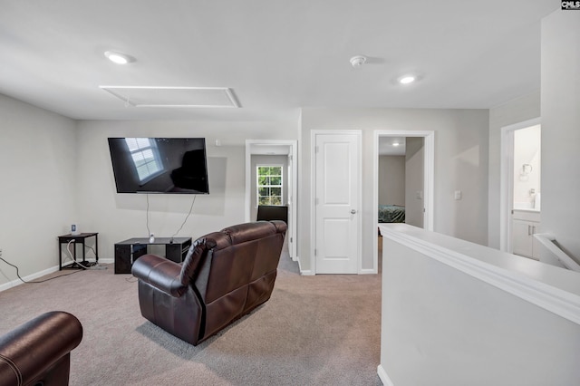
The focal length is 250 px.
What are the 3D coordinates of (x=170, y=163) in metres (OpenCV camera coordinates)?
(-1.80, -0.45, 3.77)

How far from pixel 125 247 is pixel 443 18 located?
14.4 feet

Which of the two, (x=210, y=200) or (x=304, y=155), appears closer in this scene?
(x=304, y=155)

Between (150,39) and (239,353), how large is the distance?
245 centimetres

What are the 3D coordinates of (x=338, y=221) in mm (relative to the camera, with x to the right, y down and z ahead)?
(686, 404, 3521)

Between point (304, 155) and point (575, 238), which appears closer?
point (575, 238)

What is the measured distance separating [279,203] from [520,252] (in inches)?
217

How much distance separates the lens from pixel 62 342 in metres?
0.87

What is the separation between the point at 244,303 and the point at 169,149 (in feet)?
8.58

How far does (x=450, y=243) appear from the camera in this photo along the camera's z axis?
3.58ft

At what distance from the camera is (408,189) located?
447 cm

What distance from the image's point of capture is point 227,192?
4254mm

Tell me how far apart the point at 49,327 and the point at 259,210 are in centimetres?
573

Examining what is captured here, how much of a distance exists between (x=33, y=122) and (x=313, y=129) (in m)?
3.82

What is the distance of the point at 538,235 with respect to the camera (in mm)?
1576

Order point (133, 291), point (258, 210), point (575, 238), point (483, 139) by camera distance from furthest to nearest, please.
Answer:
1. point (258, 210)
2. point (483, 139)
3. point (133, 291)
4. point (575, 238)

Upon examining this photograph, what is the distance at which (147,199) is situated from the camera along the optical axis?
13.7 ft

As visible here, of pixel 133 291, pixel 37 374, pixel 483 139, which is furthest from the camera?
pixel 483 139

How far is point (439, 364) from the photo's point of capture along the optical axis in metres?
1.08

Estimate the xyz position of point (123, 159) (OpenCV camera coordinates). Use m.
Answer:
(-2.52, -0.52, 3.77)

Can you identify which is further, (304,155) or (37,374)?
(304,155)

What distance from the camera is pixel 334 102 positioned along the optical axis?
330 centimetres

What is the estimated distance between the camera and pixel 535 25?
1735 mm
